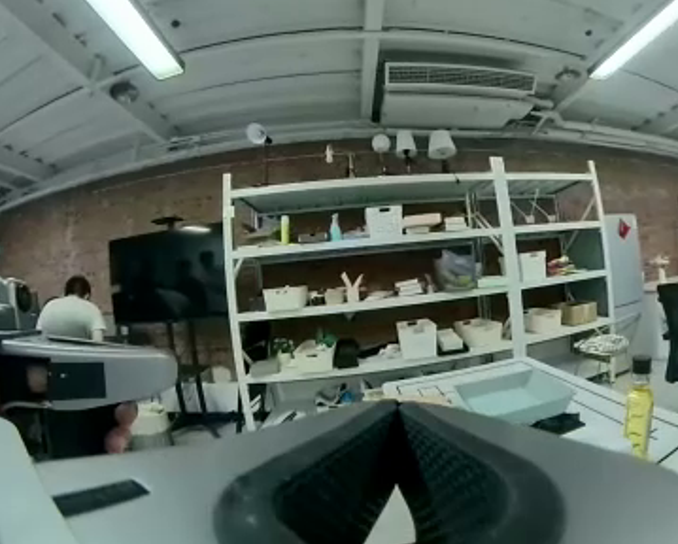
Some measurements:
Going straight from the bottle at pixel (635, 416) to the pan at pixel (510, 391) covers 0.27 metres.
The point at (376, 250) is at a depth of 2.54 metres.
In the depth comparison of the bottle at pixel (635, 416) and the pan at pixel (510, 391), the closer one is the bottle.
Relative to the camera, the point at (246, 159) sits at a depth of 2.75 metres.
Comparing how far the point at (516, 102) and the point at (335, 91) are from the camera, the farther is the point at (335, 91).
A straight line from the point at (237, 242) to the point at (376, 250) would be 1.19 metres long.
